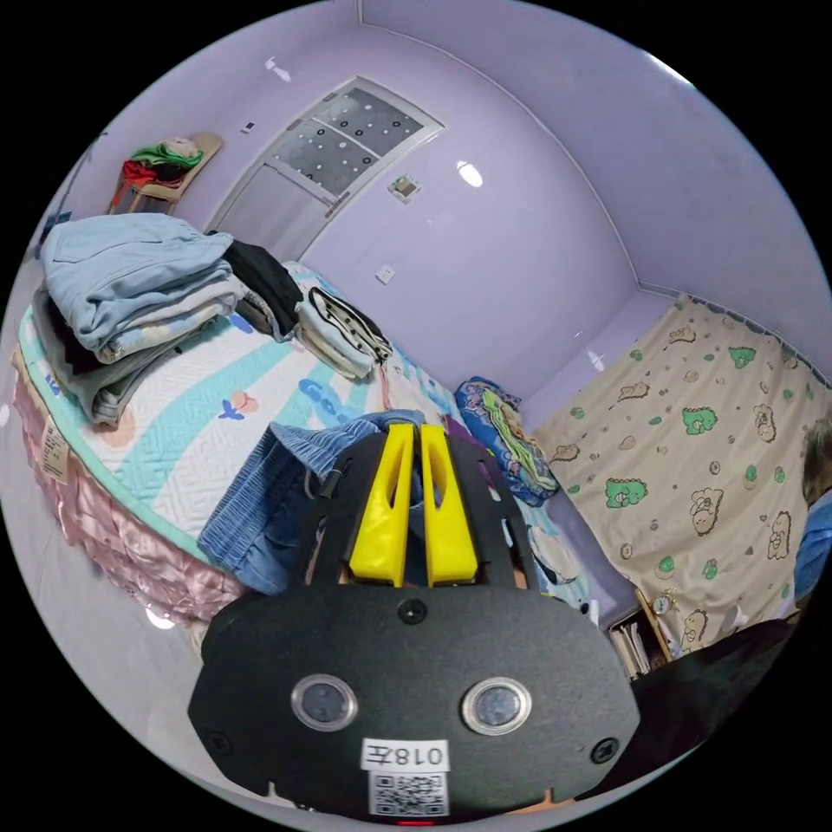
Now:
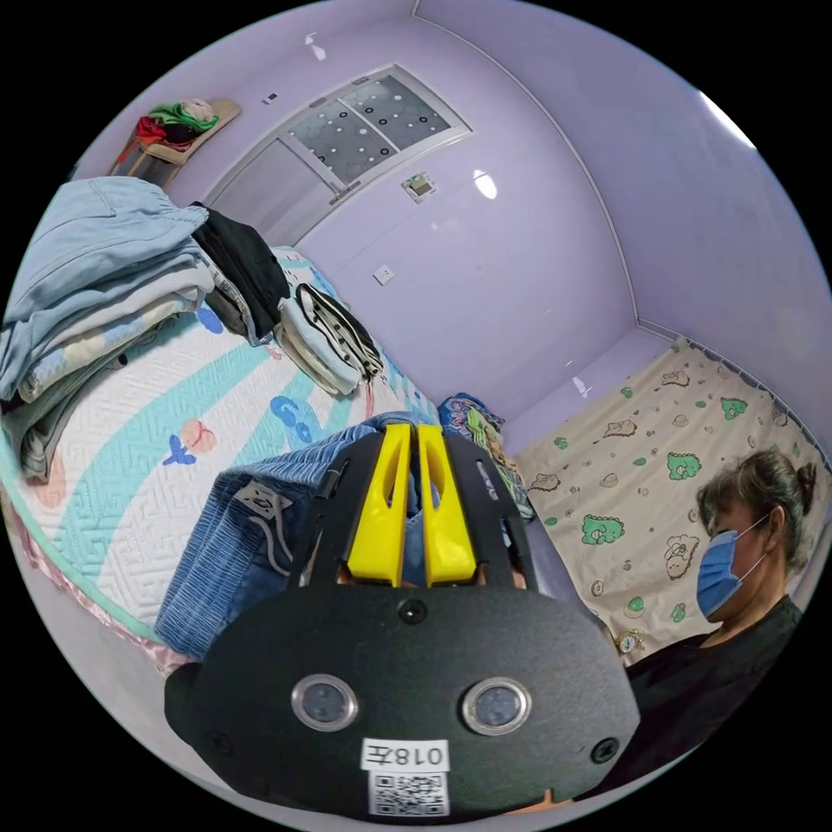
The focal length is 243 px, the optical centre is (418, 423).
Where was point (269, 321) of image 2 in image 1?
[290, 322]
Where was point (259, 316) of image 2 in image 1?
[281, 317]
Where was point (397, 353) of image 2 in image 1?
[408, 345]
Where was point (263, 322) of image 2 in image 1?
[285, 322]
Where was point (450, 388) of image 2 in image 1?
[463, 373]
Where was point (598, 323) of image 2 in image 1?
[600, 292]
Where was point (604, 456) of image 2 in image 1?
[620, 420]
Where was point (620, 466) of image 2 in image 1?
[637, 428]
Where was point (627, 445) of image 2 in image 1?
[642, 407]
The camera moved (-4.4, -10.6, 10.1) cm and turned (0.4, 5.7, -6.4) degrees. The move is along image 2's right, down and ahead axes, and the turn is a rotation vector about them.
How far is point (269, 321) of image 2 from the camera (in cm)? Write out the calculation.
In image 1: (290, 322)
Lens distortion: too large to triangulate
Depth ~ 58.7 cm
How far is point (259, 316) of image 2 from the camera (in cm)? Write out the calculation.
In image 1: (281, 317)
Lens distortion: too large to triangulate
Depth ~ 53.9 cm
